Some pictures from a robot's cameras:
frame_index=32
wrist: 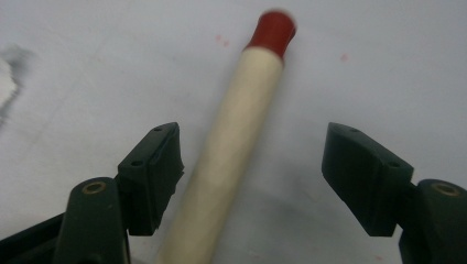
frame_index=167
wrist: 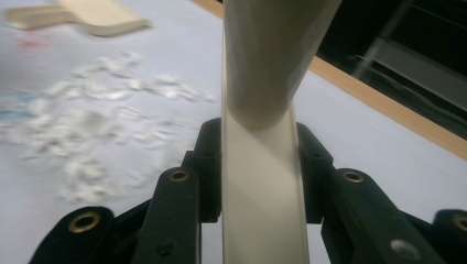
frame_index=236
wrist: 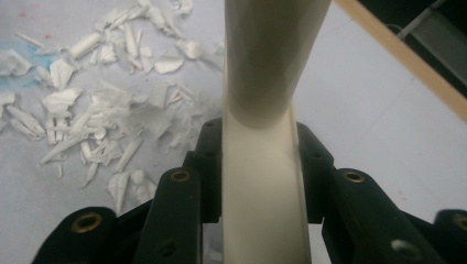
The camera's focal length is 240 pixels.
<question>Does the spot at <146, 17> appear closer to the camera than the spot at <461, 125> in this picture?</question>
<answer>yes</answer>
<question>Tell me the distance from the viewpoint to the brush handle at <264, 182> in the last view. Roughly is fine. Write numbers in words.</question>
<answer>eighty millimetres</answer>
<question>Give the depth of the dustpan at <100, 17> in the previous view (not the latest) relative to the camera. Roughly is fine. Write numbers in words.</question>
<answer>four hundred twenty-two millimetres</answer>
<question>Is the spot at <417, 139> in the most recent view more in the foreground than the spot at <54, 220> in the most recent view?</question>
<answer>no</answer>
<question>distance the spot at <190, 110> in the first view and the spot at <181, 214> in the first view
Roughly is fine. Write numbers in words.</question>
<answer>fifty-six millimetres</answer>
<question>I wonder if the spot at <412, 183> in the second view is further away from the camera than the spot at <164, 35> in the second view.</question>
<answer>no</answer>
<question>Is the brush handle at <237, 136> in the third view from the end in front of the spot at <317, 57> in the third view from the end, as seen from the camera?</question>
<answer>yes</answer>
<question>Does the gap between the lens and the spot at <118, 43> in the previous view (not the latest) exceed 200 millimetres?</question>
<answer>yes</answer>
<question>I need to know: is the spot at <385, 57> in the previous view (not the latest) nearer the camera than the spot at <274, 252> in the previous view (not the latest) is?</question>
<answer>no</answer>
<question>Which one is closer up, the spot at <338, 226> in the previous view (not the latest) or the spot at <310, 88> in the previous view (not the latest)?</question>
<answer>the spot at <338, 226> in the previous view (not the latest)</answer>
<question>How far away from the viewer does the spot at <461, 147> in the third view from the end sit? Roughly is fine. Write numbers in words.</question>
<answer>one hundred thirty-six millimetres</answer>
